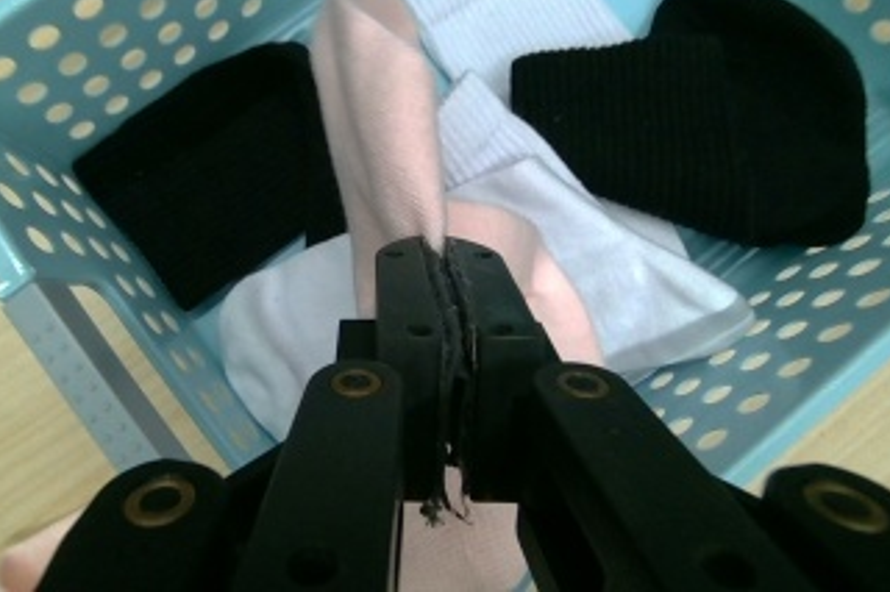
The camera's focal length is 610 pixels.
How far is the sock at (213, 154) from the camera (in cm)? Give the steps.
True size ≈ 7.2 cm
Edges: (178, 86), (266, 256)
Apparent size = sqrt((266 - 178)^2 + (256 - 86)^2) = 191 px
Distance from the camera = focal length * true size / apparent size = 610 * 7.2 / 191 = 23.0 cm
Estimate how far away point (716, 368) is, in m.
0.188
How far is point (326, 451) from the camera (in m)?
0.061
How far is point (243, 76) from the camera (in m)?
0.224
